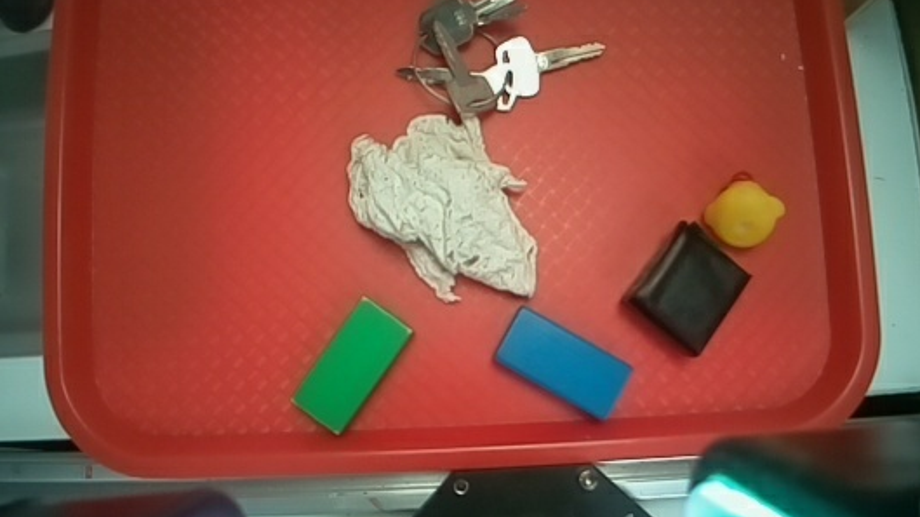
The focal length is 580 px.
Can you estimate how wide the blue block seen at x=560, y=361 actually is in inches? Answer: 1.2
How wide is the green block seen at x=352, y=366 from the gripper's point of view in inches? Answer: 1.2
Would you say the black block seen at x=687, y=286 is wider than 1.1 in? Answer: Yes.
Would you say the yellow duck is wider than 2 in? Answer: No.
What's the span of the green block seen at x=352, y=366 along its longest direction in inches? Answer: 2.4
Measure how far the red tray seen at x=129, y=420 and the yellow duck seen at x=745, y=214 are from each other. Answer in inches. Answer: 12.7
